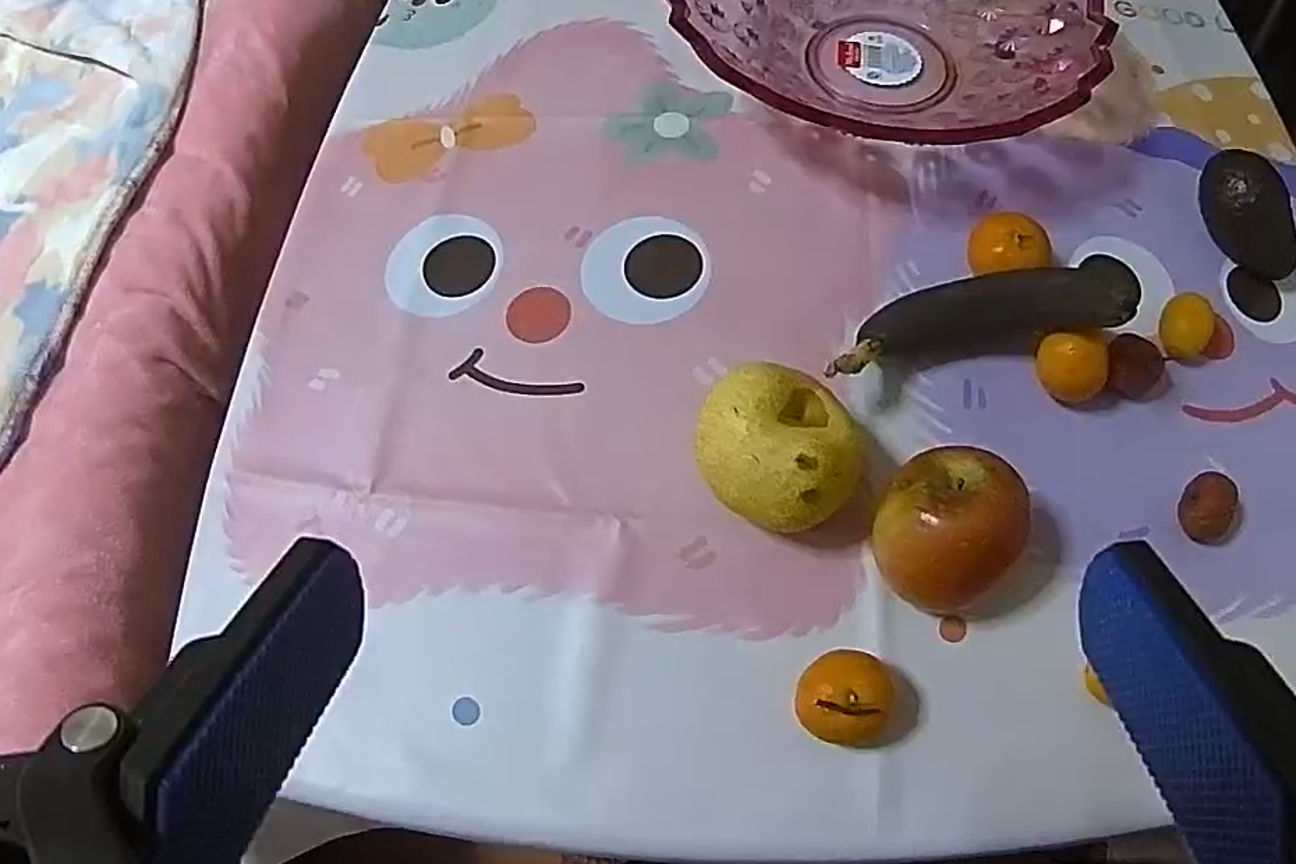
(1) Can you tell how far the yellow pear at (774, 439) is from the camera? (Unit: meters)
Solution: about 0.336 m
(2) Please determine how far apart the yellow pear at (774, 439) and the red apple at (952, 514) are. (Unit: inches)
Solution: about 3.0 in
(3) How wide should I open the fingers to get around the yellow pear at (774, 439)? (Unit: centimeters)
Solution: about 7.2 cm
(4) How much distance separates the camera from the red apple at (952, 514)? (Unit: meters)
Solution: about 0.319 m
